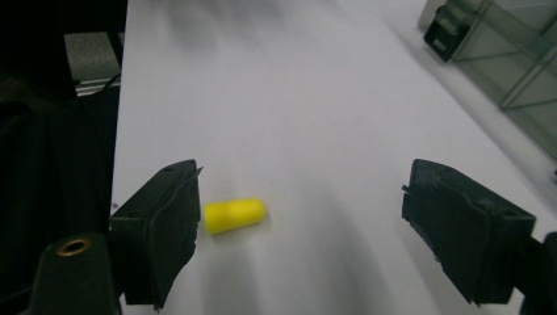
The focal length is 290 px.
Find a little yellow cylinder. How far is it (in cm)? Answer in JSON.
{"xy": [230, 214], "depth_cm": 11.2}
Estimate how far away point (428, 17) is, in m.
0.208
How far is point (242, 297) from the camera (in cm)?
10.4
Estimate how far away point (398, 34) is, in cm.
21.7
